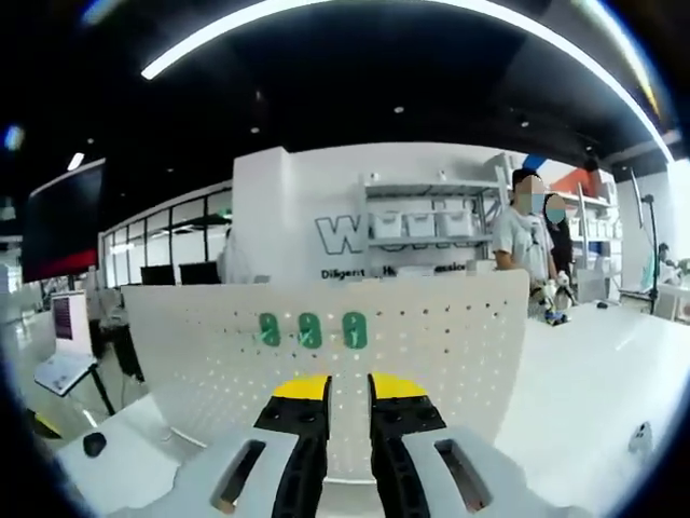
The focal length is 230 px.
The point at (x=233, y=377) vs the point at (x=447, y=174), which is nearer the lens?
the point at (x=233, y=377)
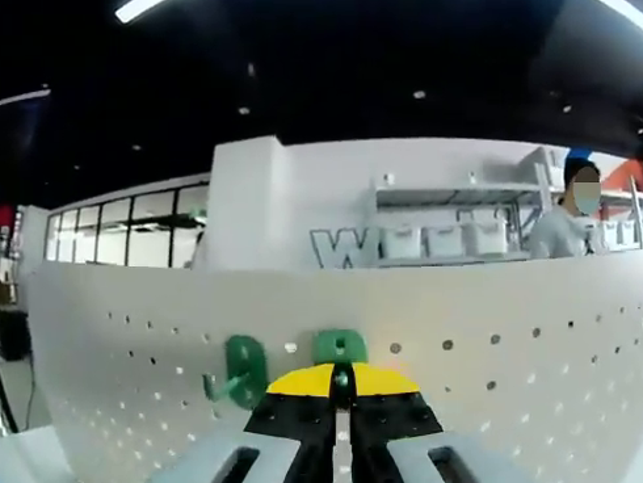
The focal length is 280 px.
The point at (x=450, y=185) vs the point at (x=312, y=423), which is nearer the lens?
the point at (x=312, y=423)
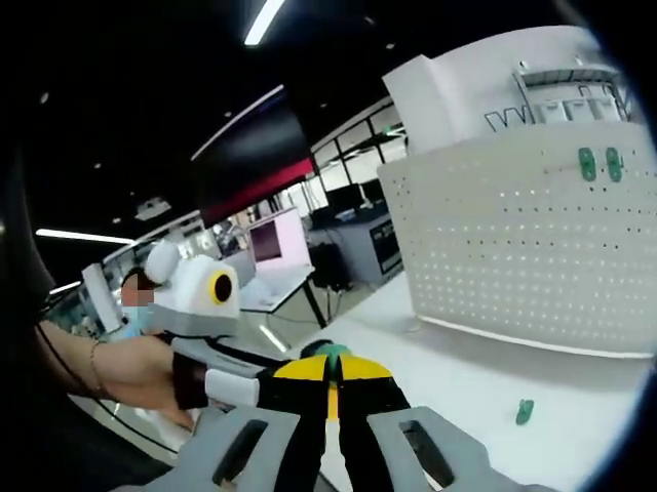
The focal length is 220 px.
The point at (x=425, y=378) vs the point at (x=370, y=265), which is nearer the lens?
the point at (x=425, y=378)
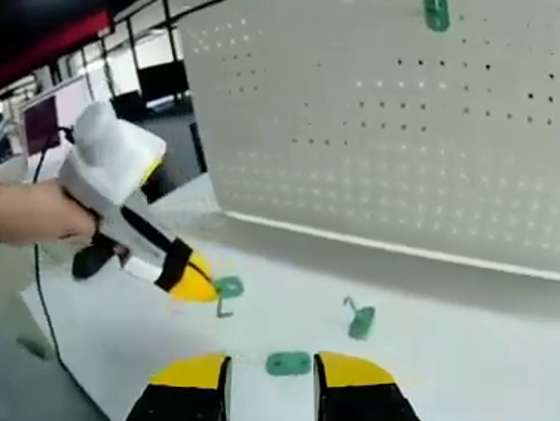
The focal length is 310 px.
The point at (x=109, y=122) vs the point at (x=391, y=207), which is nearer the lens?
the point at (x=109, y=122)
